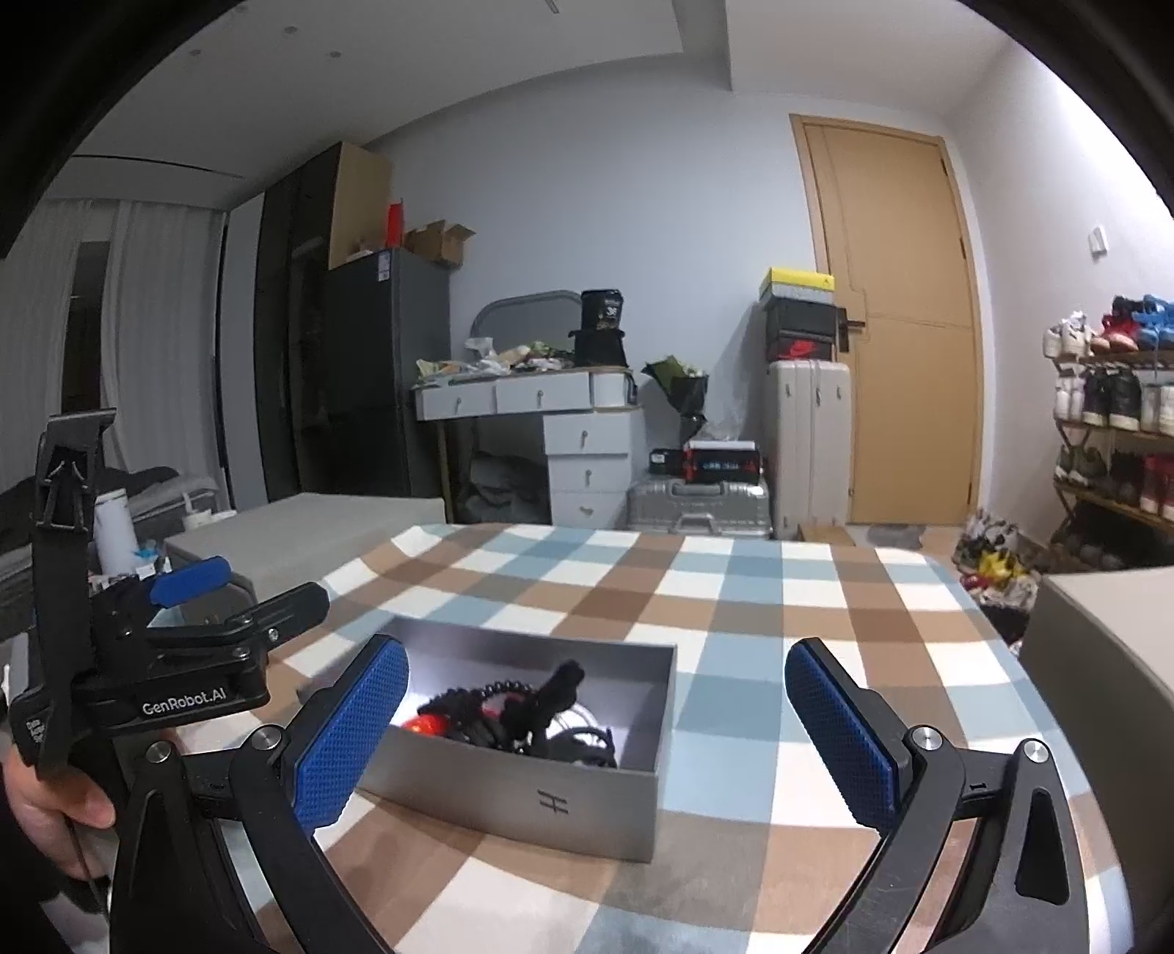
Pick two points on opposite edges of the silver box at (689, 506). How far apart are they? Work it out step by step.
Physical size ≈ 46.2 cm
Edges: (628, 504), (769, 510)
Size in pixels = √((769 − 628)² + (510 − 504)²) = 141 px
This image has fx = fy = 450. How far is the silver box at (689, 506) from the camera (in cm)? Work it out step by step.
Depth = focal length × physical size / size in pixels = 450 × 46.2 / 141 = 147.4 cm
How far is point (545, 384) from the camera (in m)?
1.683
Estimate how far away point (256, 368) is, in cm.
211.8
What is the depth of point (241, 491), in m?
2.376
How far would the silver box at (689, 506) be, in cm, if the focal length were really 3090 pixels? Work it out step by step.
Depth = focal length × physical size / size in pixels = 3090 × 46.2 / 141 = 1012.5 cm
